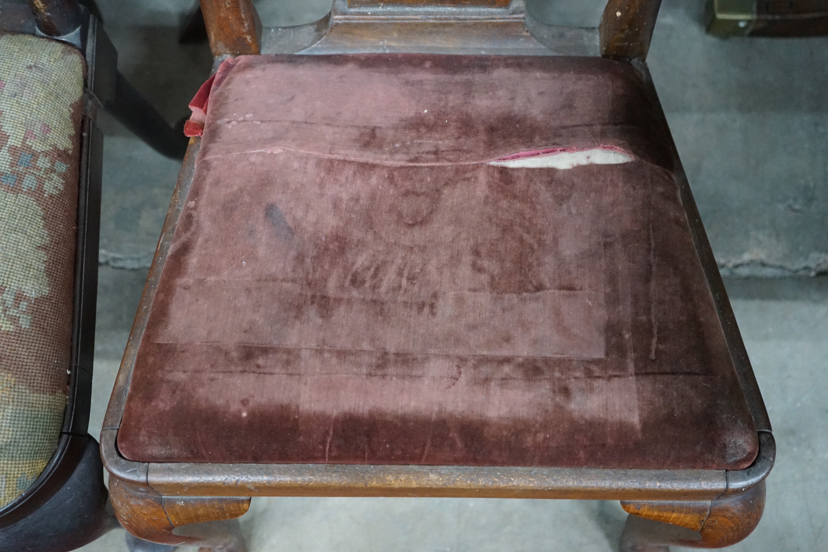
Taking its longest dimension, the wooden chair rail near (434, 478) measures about 52.4 centimetres.
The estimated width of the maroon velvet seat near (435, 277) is 45.6 centimetres.
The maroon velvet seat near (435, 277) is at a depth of 81.8 centimetres.
